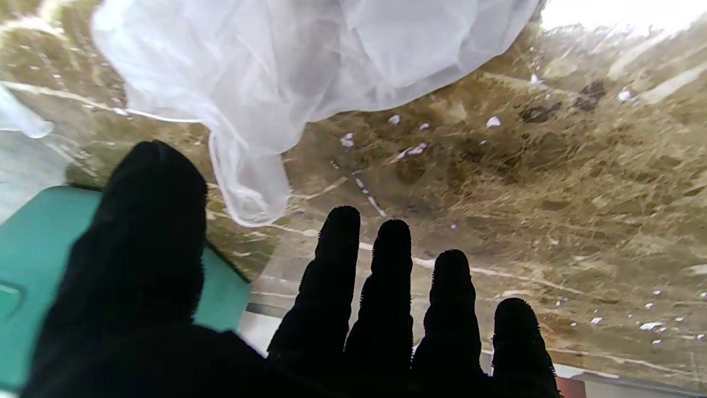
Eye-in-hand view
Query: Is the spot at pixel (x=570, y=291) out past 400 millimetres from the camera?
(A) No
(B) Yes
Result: A
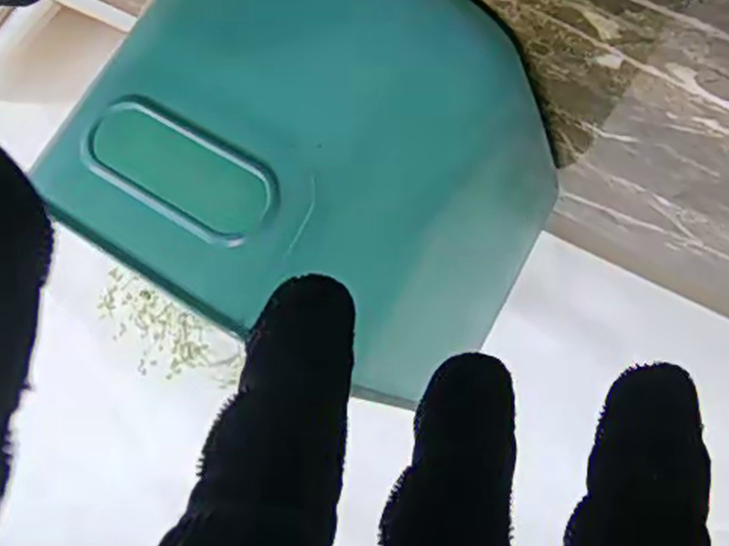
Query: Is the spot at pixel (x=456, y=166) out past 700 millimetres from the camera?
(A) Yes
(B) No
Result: B
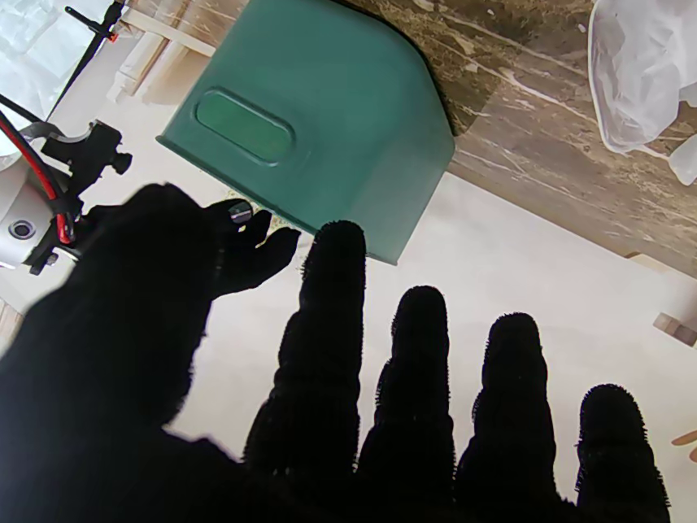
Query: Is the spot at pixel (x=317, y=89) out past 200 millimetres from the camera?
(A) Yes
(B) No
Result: A
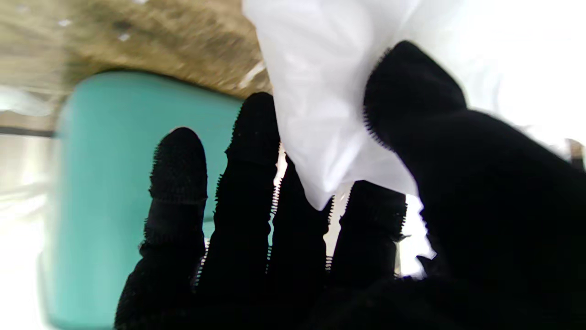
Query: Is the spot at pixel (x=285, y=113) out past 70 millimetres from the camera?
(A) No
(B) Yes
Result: B
